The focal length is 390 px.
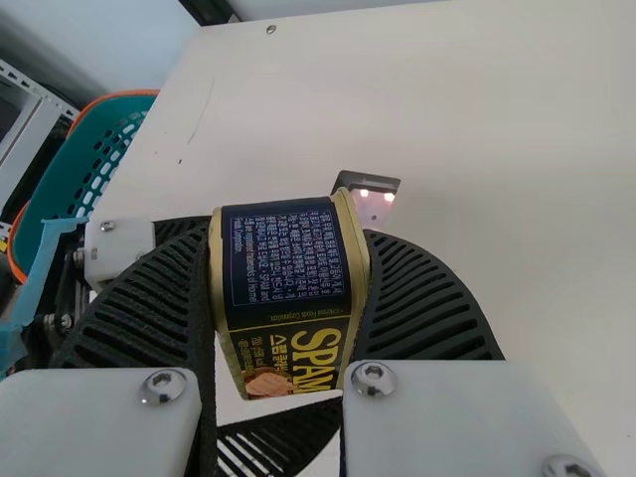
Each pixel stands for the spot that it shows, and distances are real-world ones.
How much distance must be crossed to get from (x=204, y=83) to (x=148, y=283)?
0.493 meters

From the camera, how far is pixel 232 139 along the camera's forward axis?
0.455m

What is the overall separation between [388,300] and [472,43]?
13.62 inches

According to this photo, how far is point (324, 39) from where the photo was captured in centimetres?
44.6

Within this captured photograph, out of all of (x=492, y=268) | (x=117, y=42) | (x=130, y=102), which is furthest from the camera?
(x=117, y=42)

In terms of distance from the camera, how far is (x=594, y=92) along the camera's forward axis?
11.22 inches

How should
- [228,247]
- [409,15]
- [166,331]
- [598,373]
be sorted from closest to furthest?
[166,331], [228,247], [598,373], [409,15]

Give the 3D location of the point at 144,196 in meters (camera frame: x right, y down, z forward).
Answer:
(-0.221, -0.053, 0.492)

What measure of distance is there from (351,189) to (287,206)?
0.239 meters

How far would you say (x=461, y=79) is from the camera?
1.123 ft

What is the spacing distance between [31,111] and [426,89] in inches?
48.10

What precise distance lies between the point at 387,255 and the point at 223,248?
0.046 metres

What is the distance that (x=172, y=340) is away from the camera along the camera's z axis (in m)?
0.078

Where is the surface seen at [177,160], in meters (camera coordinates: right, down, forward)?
(-0.177, -0.097, 0.488)

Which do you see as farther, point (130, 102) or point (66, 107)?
point (66, 107)

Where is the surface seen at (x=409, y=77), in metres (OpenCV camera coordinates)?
(0.087, -0.153, 0.370)

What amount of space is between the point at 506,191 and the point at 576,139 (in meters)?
0.060

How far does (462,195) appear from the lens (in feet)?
0.996

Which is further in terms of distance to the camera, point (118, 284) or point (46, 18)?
point (46, 18)

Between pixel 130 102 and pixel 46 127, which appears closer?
pixel 130 102

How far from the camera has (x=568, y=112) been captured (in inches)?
11.37

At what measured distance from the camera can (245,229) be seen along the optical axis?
0.378 feet

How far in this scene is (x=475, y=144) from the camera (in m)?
0.314
